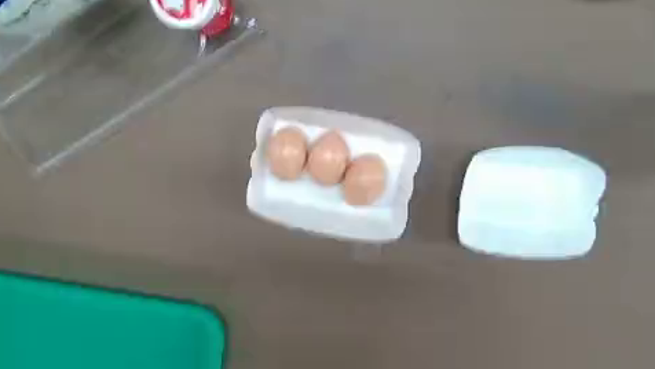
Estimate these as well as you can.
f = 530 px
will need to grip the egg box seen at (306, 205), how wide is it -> 18 centimetres.
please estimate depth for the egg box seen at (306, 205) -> 58 centimetres.
